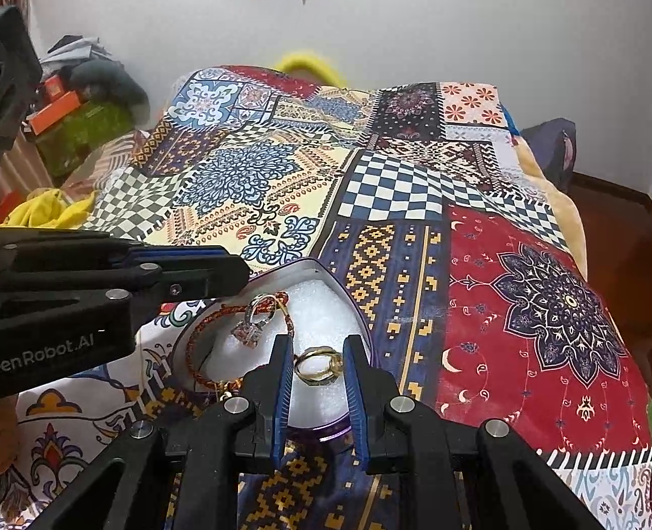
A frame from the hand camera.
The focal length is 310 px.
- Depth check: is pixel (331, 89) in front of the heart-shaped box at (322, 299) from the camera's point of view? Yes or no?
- no
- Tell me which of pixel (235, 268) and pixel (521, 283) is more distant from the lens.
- pixel (521, 283)
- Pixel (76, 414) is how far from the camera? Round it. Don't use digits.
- thirteen centimetres
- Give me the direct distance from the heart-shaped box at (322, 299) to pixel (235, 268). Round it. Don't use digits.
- five centimetres
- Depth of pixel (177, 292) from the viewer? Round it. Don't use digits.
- ten centimetres
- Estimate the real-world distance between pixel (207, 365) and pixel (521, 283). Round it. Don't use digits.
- nineteen centimetres
